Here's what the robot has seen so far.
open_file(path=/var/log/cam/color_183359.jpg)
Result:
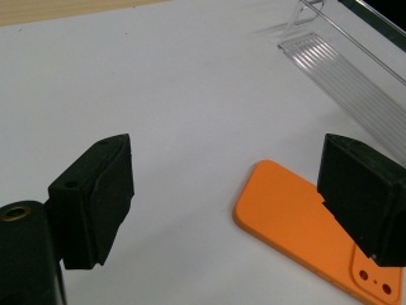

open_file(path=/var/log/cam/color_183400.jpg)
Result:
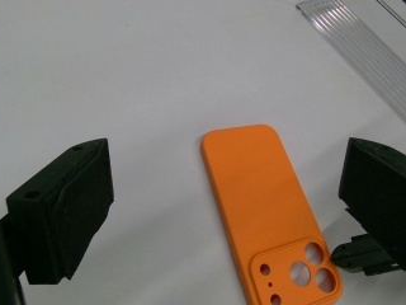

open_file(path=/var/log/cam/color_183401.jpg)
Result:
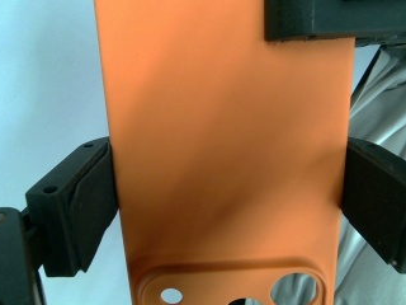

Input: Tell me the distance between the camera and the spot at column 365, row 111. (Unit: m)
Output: 0.272
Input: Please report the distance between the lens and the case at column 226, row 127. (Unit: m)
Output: 0.078
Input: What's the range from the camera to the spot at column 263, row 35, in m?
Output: 0.073
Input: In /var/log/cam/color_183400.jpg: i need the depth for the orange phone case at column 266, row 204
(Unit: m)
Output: 0.221
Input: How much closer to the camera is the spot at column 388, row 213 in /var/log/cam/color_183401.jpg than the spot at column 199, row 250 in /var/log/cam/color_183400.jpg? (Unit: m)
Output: 0.134
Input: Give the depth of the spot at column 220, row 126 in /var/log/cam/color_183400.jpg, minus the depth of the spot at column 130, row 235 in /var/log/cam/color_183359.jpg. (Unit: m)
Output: 0.043
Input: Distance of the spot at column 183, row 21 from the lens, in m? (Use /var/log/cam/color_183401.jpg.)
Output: 0.072
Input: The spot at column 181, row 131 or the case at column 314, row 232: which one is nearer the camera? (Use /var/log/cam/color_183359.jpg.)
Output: case at column 314, row 232
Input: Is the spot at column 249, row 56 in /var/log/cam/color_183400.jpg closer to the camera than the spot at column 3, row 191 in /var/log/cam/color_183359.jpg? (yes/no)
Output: no
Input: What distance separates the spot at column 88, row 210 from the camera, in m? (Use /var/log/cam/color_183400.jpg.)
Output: 0.080
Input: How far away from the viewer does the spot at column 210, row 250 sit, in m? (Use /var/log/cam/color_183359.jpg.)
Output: 0.220
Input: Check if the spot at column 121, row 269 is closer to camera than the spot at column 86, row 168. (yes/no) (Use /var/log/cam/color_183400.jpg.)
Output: no
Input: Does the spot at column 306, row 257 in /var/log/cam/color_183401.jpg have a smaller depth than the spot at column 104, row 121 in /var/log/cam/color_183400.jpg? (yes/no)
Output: yes
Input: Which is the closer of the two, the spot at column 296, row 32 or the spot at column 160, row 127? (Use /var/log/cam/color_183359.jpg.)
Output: spot at column 160, row 127
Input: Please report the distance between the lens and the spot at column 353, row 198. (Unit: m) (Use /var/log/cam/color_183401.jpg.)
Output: 0.081
